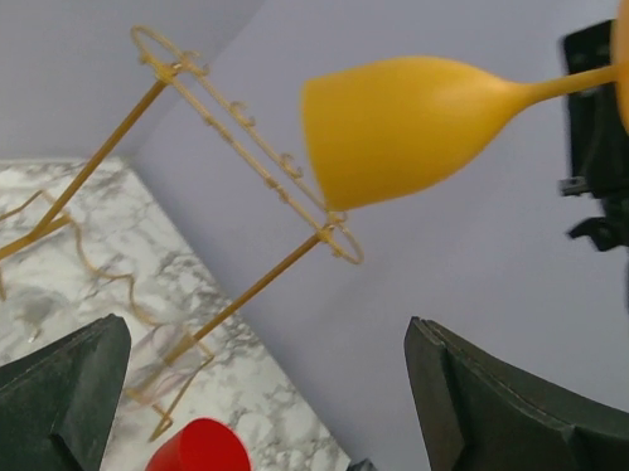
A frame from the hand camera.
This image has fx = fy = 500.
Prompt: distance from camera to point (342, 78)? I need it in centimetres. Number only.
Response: 28.1

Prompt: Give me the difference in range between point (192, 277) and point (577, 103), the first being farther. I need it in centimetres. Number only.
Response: 51.0

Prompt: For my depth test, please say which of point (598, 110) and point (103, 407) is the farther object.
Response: point (598, 110)

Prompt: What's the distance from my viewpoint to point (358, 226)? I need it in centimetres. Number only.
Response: 85.0

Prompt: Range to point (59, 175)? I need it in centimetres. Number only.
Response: 77.6

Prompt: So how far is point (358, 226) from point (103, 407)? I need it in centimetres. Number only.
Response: 73.7

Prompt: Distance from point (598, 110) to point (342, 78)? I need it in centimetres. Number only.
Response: 16.4

